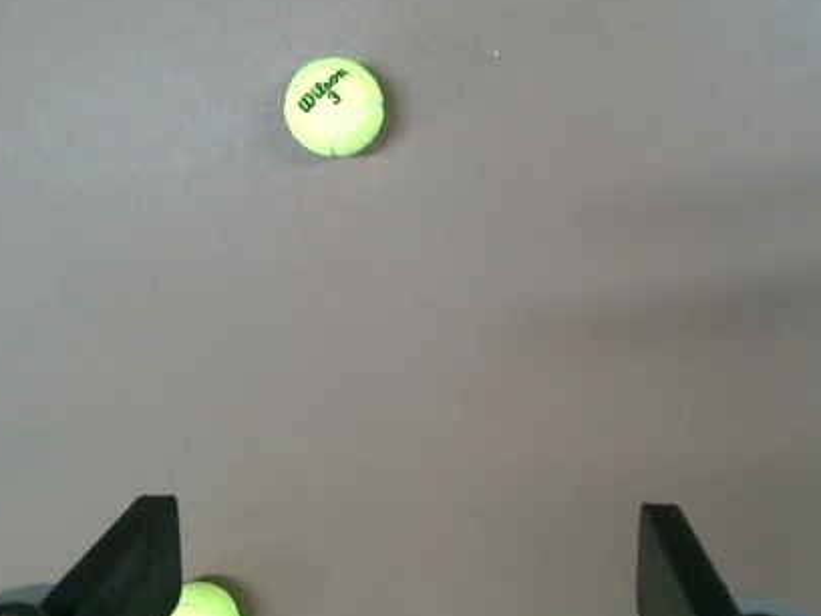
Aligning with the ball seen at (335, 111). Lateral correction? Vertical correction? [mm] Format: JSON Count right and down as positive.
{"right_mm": -74, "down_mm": -124}

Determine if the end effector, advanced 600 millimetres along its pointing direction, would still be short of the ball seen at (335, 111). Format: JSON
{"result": false}

